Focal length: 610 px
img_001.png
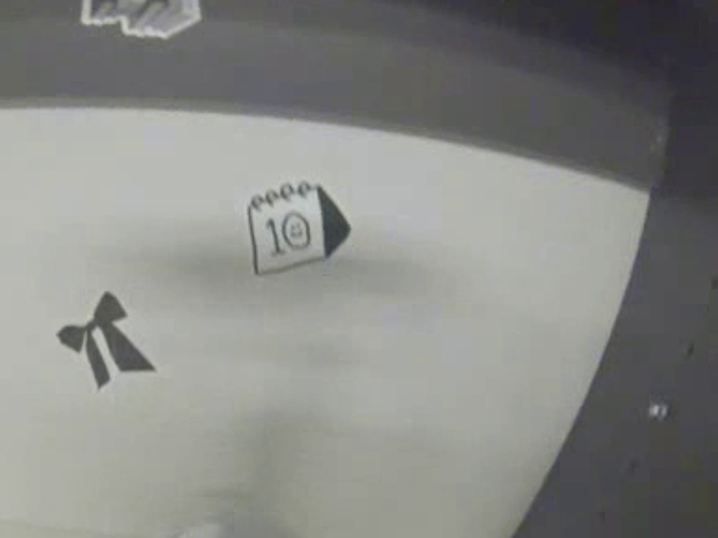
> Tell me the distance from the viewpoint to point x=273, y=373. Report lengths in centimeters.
25.2 centimeters
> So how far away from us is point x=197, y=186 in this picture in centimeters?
22.3 centimeters
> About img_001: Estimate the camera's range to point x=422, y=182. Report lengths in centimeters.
24.0 centimeters
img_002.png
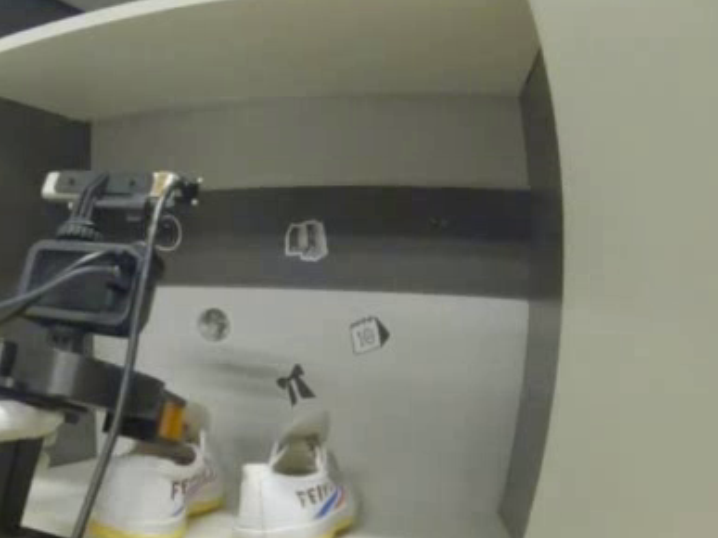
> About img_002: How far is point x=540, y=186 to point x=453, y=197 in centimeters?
10.8 centimeters
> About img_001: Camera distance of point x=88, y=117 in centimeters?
20.6 centimeters
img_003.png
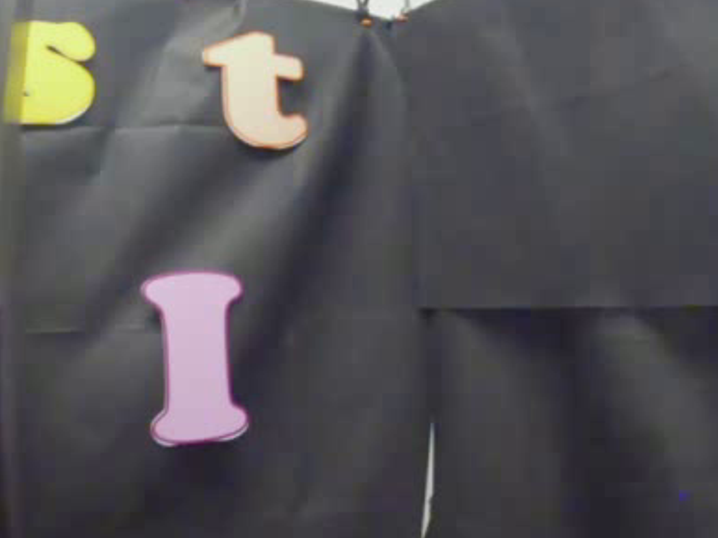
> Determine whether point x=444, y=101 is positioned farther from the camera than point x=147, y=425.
Yep
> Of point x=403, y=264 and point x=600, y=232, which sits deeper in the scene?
Point x=403, y=264
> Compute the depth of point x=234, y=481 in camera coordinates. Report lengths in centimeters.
92.1 centimeters
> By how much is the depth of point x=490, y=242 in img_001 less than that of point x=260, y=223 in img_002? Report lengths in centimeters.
38.5 centimeters
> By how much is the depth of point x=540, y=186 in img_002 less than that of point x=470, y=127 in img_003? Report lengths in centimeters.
50.1 centimeters
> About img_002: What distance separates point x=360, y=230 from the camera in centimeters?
62.0 centimeters
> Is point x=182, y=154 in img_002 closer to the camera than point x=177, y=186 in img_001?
Nope
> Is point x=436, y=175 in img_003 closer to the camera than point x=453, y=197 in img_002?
Nope
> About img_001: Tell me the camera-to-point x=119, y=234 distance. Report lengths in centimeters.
22.2 centimeters
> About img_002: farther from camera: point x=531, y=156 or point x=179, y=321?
Point x=179, y=321
